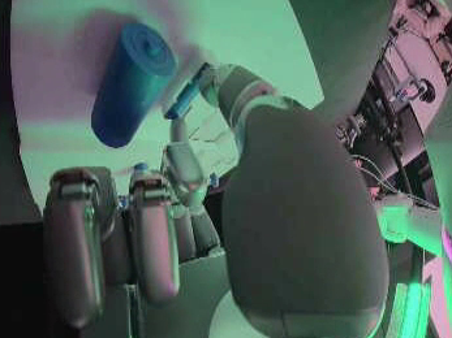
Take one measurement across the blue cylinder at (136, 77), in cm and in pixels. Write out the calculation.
Physical size ~ 6.5 cm
Edges: (110, 147), (155, 31)
Size in the image = sqrt((155 - 110)**2 + (147 - 31)**2) = 124 px
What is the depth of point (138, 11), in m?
0.076
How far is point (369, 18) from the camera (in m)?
0.157
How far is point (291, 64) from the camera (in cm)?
17.4
